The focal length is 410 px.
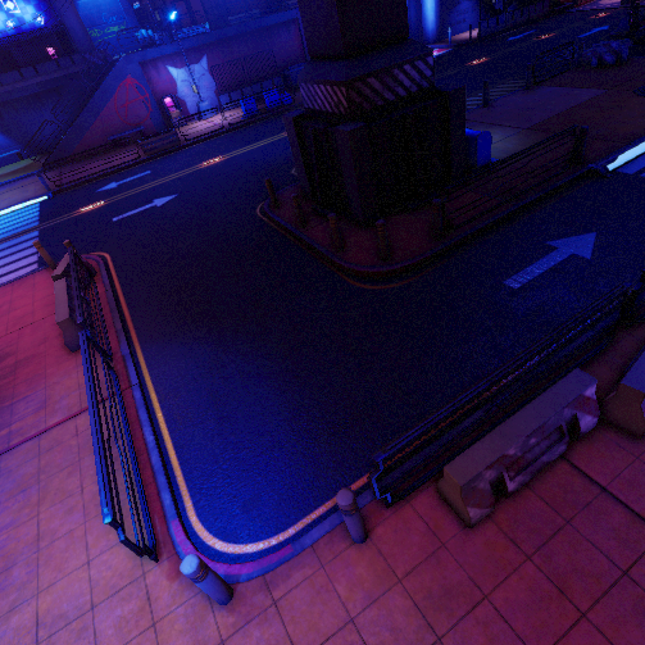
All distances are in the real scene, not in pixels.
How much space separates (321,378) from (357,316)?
1948 mm

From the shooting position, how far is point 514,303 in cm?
843

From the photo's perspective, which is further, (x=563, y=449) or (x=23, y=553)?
(x=23, y=553)

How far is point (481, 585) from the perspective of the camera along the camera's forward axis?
4.66 meters

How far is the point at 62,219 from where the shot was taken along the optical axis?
19.7 meters

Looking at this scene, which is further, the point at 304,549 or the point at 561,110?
the point at 561,110

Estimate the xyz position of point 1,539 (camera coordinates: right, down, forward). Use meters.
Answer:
(-5.08, 3.46, 6.73)

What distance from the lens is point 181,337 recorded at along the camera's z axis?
10.2 metres

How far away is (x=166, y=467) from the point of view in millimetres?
7242

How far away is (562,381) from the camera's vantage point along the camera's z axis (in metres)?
5.47

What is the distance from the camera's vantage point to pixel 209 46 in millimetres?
29221

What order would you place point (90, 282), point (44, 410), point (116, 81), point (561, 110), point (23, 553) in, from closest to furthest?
point (23, 553), point (44, 410), point (90, 282), point (561, 110), point (116, 81)

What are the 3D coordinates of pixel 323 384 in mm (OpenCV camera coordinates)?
(45, 1198, 7943)

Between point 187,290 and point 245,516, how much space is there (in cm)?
739

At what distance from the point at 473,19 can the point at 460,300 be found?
38.8m

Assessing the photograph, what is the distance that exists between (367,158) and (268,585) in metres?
9.90

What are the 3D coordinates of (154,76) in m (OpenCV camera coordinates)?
(-11.25, -16.60, 28.52)

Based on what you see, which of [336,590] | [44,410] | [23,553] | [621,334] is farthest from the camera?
[44,410]

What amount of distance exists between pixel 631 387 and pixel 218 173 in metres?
19.0

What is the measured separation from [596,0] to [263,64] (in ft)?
99.2

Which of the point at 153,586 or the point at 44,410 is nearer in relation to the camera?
the point at 153,586

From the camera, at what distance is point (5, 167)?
3147 cm

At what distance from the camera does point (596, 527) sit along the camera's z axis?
4.81 meters
